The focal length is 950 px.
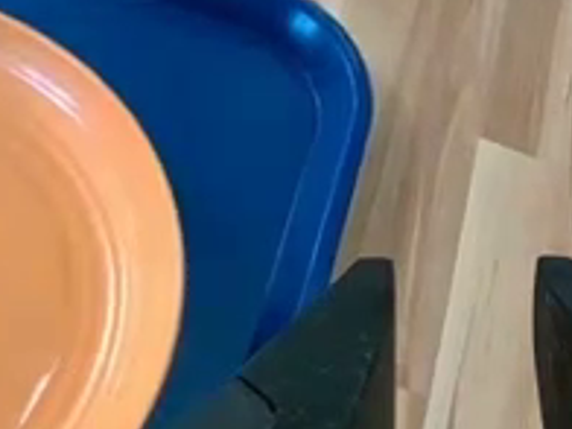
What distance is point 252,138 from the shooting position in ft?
1.474

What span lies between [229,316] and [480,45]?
0.221 meters

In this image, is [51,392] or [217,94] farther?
[217,94]

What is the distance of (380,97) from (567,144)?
106mm

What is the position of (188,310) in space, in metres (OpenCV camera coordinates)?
(-0.039, 0.039, 0.400)

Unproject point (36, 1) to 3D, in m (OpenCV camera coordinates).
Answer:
(-0.118, -0.103, 0.461)

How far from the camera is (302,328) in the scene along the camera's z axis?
86 millimetres

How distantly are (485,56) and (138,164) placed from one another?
0.221 m

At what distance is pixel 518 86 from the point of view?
0.507m

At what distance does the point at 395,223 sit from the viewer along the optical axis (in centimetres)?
44.4

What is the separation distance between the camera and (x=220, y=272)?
41.2cm

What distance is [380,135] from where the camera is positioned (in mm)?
468

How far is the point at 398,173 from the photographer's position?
0.459 meters

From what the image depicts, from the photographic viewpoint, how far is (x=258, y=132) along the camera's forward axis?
452 mm

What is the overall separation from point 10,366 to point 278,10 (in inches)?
8.42

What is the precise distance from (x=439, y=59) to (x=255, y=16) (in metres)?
0.103

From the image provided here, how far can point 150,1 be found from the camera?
0.477 meters

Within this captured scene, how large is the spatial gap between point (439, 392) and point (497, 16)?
234 millimetres

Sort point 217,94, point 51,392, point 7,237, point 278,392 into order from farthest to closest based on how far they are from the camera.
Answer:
point 217,94 > point 7,237 > point 51,392 > point 278,392

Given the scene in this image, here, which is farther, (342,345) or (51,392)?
(51,392)

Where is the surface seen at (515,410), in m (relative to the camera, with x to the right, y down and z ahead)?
(0.100, 0.084, 0.409)

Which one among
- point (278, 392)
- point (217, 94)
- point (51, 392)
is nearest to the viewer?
point (278, 392)
